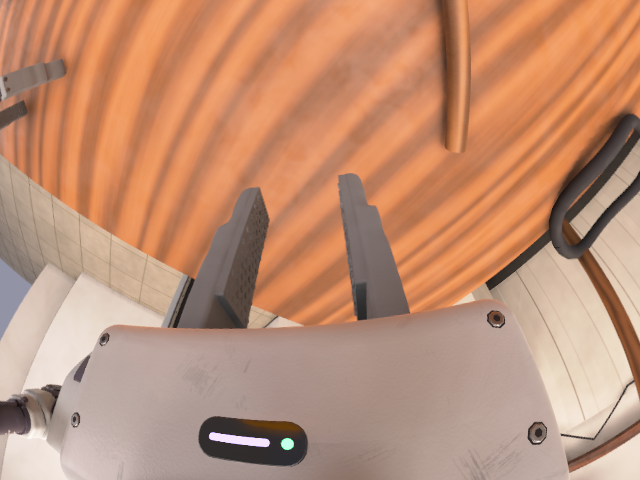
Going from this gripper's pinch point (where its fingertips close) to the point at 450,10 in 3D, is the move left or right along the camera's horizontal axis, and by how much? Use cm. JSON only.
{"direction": "right", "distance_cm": 11.5}

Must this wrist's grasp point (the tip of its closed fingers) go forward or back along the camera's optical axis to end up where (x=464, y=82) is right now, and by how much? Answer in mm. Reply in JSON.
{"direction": "forward", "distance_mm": 25}

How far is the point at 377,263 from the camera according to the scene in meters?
0.07

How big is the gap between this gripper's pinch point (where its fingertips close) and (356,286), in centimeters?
8.4

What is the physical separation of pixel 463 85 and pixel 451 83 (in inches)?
0.43

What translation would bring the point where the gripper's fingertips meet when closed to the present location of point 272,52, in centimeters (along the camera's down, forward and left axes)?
(-12.8, 3.2, 3.0)

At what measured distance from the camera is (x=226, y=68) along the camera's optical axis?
0.18 m

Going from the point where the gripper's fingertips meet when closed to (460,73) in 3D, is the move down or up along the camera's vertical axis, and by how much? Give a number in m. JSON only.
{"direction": "up", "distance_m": 0.111}

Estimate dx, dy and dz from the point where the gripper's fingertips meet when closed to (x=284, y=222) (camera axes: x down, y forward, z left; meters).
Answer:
(0.009, 0.148, 0.031)

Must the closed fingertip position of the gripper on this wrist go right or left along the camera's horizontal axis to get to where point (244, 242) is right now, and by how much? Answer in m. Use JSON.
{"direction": "left", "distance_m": 0.020}

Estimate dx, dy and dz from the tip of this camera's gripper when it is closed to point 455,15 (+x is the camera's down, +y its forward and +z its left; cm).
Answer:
(-15.1, -1.2, -11.8)

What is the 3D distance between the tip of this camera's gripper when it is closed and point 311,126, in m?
0.11

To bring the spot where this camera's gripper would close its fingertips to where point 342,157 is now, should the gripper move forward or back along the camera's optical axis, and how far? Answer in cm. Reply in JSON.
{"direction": "forward", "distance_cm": 9.8}

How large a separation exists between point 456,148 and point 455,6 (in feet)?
0.44

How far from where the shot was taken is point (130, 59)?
0.16m

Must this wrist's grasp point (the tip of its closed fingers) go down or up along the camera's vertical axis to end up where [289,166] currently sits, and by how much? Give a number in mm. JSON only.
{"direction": "up", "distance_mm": 43}

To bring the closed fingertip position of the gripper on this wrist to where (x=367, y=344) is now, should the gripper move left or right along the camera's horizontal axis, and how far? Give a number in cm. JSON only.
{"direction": "right", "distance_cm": 1.8}

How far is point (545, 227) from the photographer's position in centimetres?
29.7

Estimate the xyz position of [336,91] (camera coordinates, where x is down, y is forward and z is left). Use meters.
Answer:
(-0.129, 0.200, -0.014)
